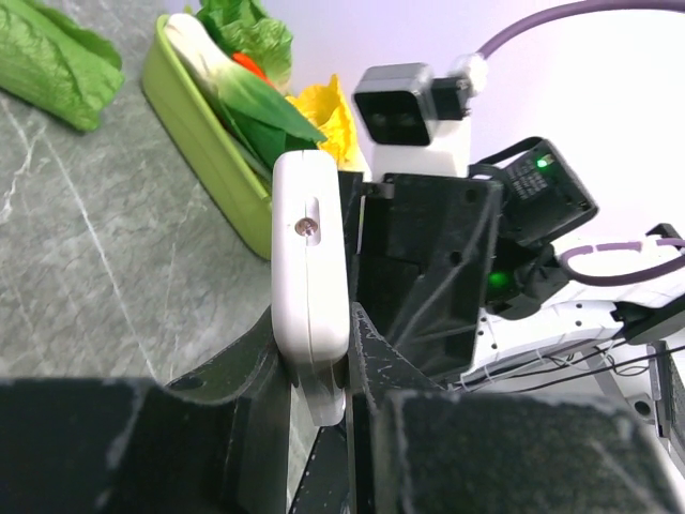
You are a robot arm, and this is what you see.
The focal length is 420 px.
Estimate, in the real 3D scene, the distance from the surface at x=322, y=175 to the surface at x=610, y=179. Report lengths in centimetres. about 71.8 centimetres
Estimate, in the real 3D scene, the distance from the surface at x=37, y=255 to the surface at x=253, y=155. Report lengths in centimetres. about 23.8 centimetres
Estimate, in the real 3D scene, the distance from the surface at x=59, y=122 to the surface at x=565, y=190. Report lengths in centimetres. about 44.5 centimetres
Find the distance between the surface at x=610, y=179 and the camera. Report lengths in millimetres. about 667 millimetres
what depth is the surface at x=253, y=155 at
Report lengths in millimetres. about 482 millimetres
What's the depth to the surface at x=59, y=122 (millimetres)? about 401 millimetres
